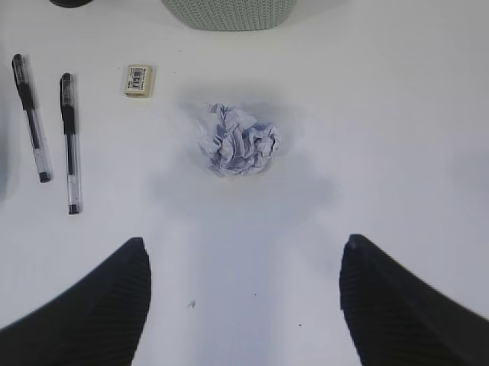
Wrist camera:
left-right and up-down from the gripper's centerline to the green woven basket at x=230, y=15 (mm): left by 6; up by 58
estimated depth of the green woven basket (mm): 352
